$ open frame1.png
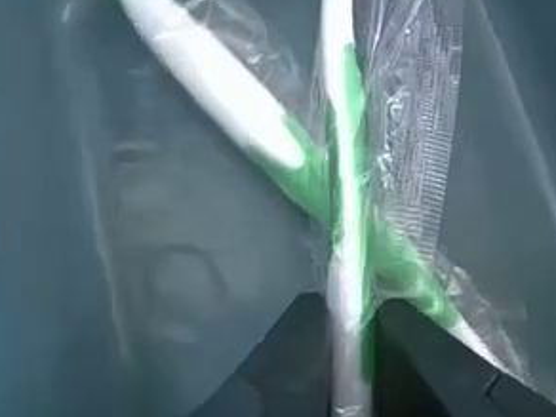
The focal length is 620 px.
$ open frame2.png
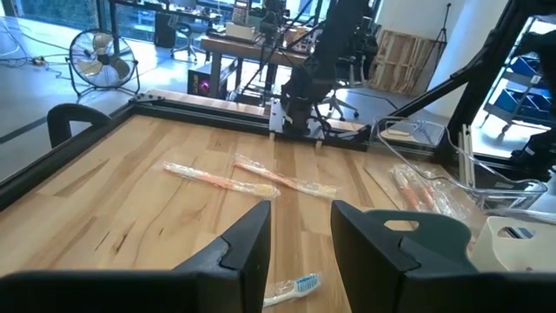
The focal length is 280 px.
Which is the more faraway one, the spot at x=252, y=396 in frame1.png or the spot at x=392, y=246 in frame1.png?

The spot at x=392, y=246 in frame1.png

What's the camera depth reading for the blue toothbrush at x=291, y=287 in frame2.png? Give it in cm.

Approx. 30.5 cm

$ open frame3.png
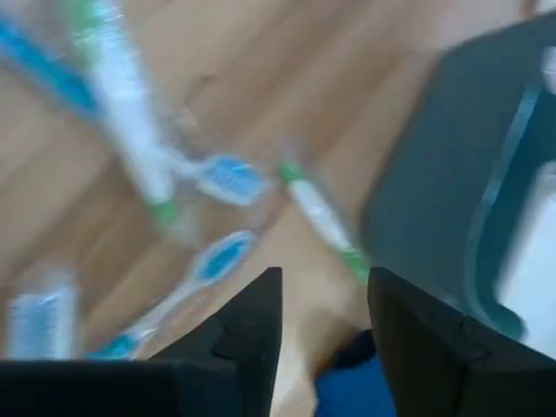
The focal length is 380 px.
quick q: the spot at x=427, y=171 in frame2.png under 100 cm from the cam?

Yes

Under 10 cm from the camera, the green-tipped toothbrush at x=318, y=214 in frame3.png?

No

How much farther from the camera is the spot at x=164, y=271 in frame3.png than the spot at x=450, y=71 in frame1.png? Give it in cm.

2.7 cm

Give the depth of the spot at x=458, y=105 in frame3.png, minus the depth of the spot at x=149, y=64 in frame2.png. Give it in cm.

-357.4 cm

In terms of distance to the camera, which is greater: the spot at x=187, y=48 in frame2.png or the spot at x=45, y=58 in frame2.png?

The spot at x=187, y=48 in frame2.png

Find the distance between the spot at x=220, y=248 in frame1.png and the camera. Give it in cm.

Approx. 12.8 cm

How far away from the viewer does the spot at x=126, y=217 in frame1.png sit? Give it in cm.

Approx. 13.1 cm

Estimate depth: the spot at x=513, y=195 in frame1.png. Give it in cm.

Approx. 13.2 cm

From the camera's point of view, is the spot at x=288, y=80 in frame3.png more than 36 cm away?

No

